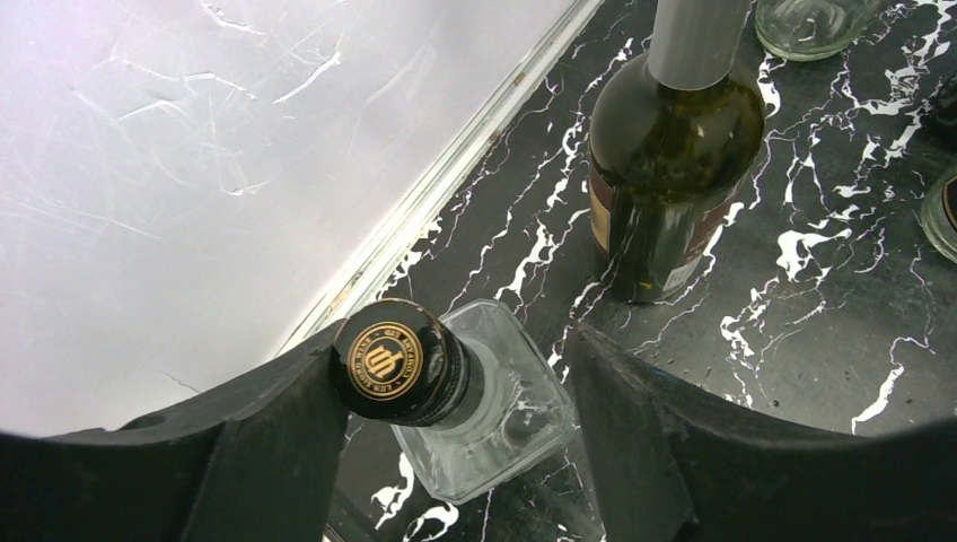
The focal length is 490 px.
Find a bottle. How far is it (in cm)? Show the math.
Position in the image: (676, 132)
Edges: (590, 151), (757, 151)
Size in pixels = 757 - 590 = 167 px
True size ~ 6.9 cm
Depth = focal length * true size / size in pixels = 490 * 6.9 / 167 = 20.2 cm
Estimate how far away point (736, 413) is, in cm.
8.0
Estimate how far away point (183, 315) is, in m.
0.365
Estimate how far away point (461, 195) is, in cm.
44.3
